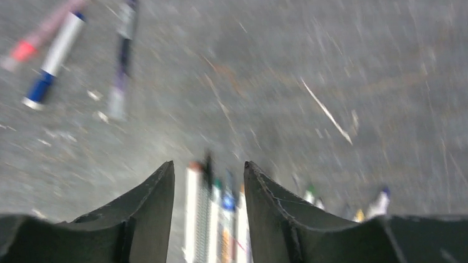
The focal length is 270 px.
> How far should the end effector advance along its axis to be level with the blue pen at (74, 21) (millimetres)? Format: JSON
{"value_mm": 188}
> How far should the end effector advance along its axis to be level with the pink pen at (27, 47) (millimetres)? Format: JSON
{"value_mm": 173}
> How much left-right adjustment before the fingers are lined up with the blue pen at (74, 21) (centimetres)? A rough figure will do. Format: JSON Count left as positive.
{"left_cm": 14}
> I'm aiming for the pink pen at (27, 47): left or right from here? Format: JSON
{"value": "left"}
